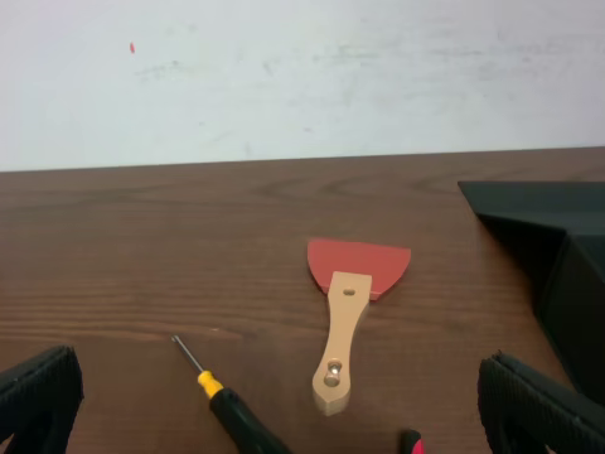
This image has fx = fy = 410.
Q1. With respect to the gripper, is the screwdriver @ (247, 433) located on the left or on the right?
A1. Hmm, left.

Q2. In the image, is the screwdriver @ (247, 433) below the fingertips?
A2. Yes.

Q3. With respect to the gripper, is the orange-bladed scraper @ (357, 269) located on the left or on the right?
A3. Hmm, right.

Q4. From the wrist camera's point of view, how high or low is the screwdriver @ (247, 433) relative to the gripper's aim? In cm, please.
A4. 14.2 cm down in the wrist view.

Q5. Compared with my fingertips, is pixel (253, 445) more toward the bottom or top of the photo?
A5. Pixel (253, 445) is closer to the bottom edge than the fingertips.

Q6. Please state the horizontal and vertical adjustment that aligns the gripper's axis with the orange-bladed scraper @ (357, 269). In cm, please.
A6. The gripper should go 6.6 cm right and 12.0 cm down.

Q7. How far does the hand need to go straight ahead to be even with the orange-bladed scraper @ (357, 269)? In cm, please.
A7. Roughly 24.0 cm.

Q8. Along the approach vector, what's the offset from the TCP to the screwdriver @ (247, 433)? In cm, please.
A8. Around 9.1 cm forward.

